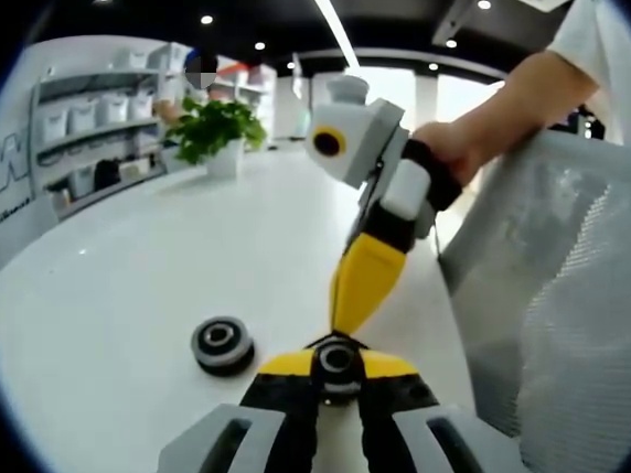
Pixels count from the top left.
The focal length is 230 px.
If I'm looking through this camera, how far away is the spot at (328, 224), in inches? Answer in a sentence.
From the lens, the spot at (328, 224) is about 13.7 inches away.
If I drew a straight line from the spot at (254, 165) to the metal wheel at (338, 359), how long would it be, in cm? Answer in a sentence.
The estimated distance from the metal wheel at (338, 359) to the spot at (254, 165) is 100.7 centimetres.
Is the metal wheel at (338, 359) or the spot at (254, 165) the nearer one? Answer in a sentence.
Of the spot at (254, 165) and the metal wheel at (338, 359), the one nearer the lens is the metal wheel at (338, 359).
